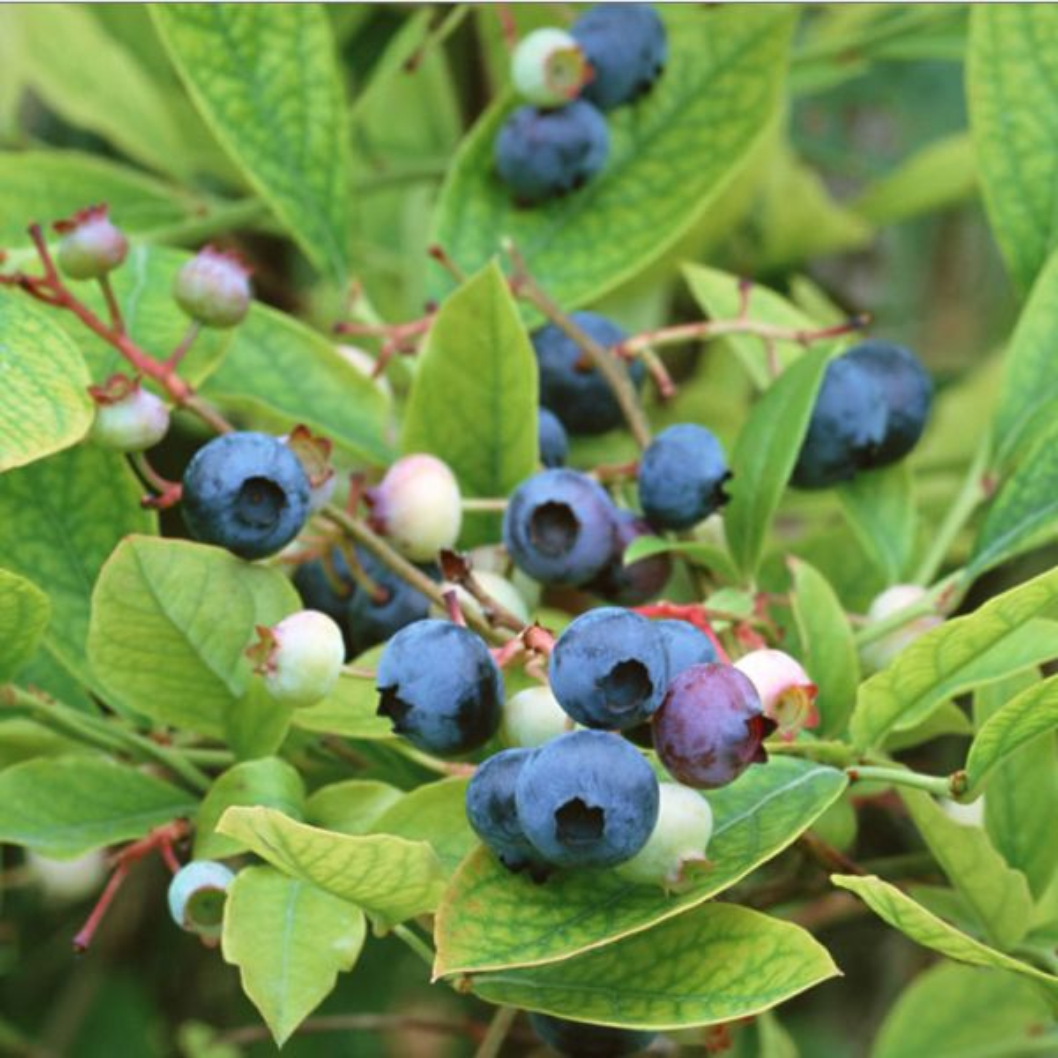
### how far away is the ripe blue blueberry at column 588, row 799 from the camera in this shot
Use a full sentence.
From the lens, the ripe blue blueberry at column 588, row 799 is about 212 mm away.

### Width of the small round berry at column 439, row 688 please. Use a full sentence.
The physical width of the small round berry at column 439, row 688 comes out to 13 mm.

### Could you tell me the width of the ripe blue blueberry at column 588, row 799? Use a full sentence.
The ripe blue blueberry at column 588, row 799 is approximately 14 mm in width.

### Measure the width of the pinkish unripe berry at column 417, row 506 from the image. Use a full sentence.
Measured across, the pinkish unripe berry at column 417, row 506 comes to 11 mm.

